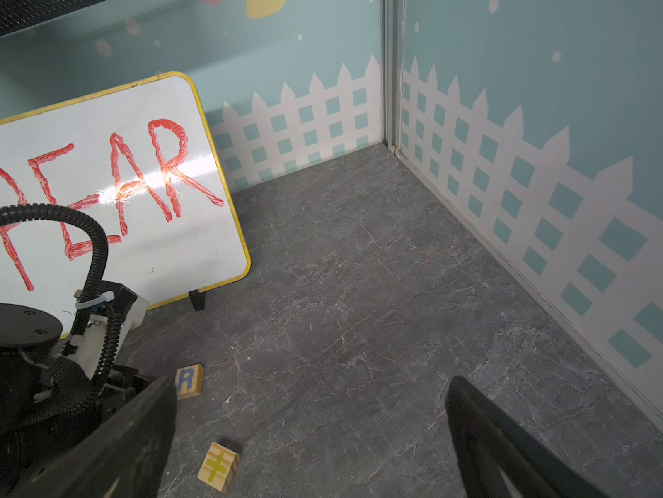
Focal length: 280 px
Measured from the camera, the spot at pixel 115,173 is 36 cm away.
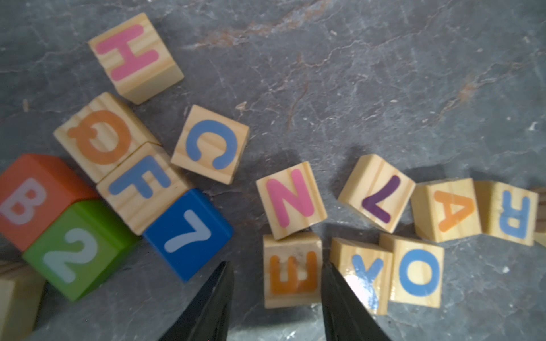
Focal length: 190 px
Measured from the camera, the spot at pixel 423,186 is 11 cm away.
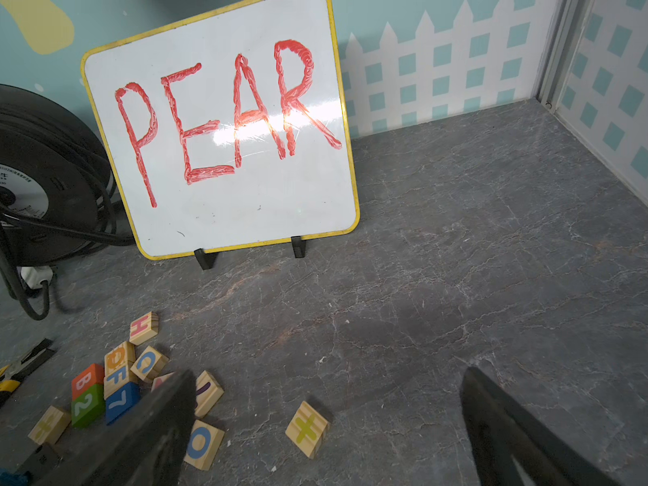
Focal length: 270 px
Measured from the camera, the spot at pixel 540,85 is 49 cm away.
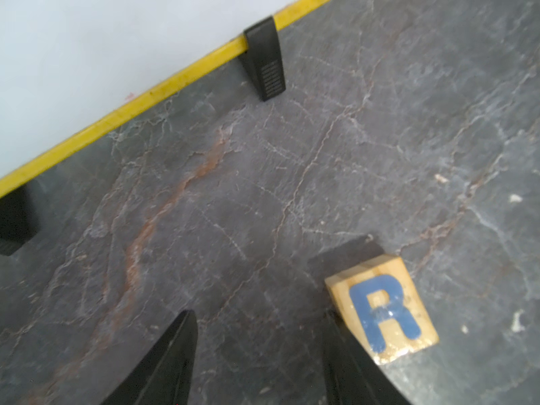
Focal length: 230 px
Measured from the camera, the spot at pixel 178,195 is 11 cm away.
